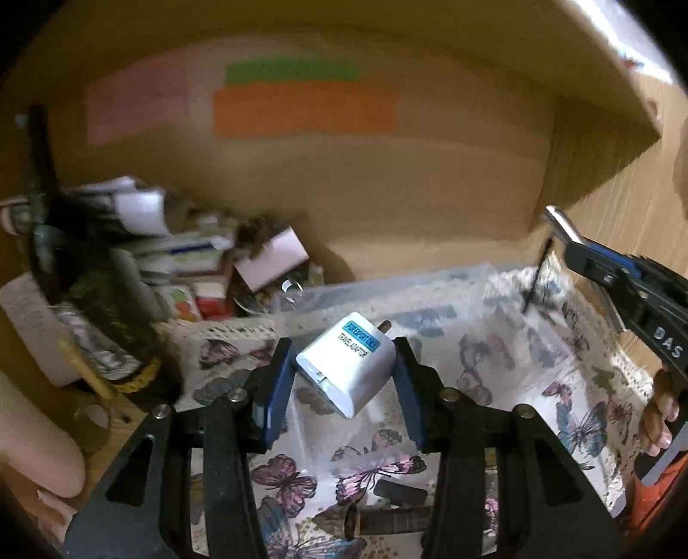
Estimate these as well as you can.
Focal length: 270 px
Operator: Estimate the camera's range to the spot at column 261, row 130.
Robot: The spot at column 261, row 130 is at a depth of 0.245m.
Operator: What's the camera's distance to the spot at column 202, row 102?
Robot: Measured from the camera, the spot at column 202, row 102 is 0.205m away.
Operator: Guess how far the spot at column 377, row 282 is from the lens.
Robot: The range from the camera to the spot at column 377, row 282 is 0.259m.
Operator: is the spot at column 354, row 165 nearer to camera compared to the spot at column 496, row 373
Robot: no
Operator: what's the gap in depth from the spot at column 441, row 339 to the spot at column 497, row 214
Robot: With the spot at column 441, row 339 set to zero depth, the spot at column 497, row 214 sits at 0.094m.
